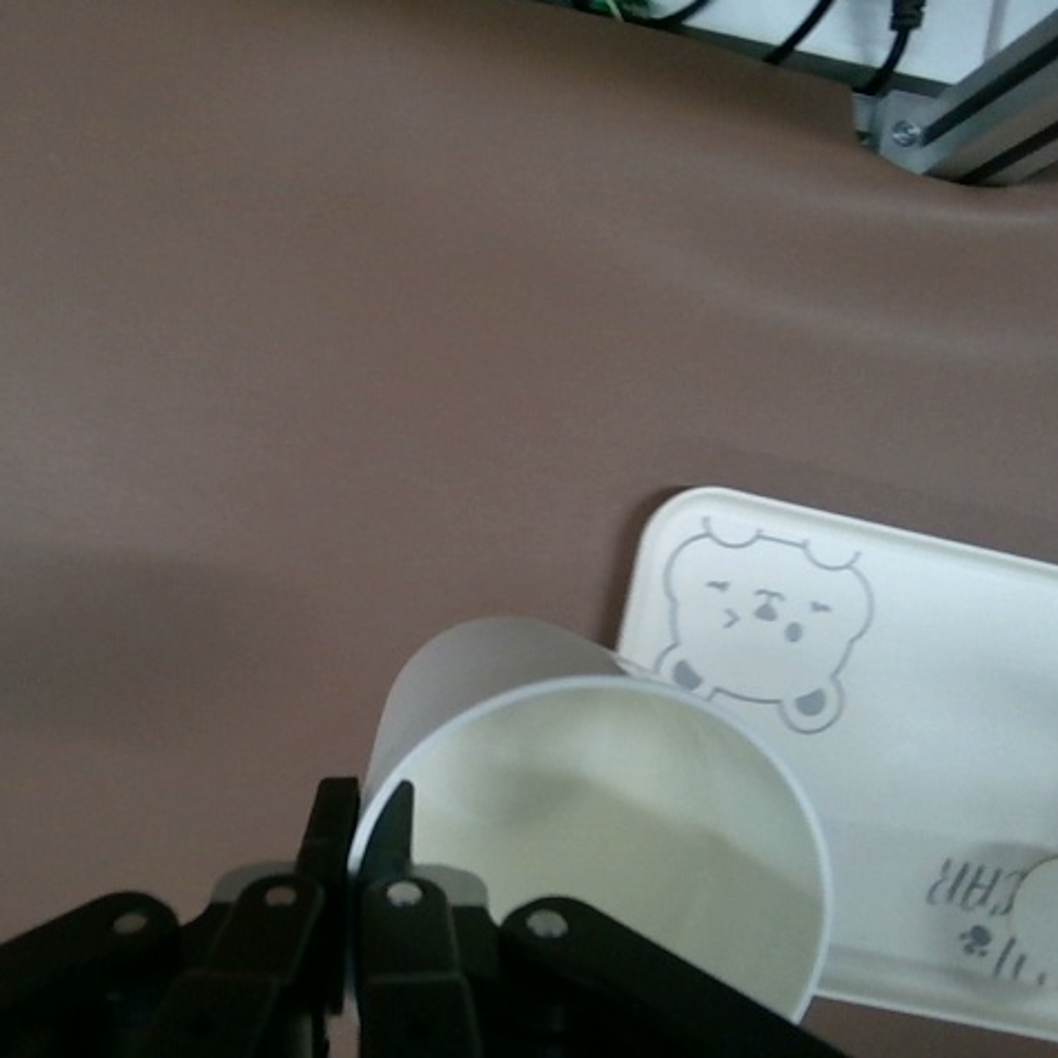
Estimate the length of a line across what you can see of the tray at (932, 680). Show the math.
Real span ~ 22.3 cm
Edges: (840, 999), (931, 538)
Apparent span = sqrt((931 - 840)**2 + (999 - 538)**2) = 470 px
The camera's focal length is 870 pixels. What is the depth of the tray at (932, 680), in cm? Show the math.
Distance = focal length * real span / apparent span = 870 * 22.3 / 470 = 41.3 cm
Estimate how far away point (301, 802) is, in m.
0.391
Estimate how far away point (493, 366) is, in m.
0.396
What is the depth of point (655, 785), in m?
0.197
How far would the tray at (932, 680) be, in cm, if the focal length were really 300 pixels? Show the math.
Distance = focal length * real span / apparent span = 300 * 22.3 / 470 = 14.2 cm
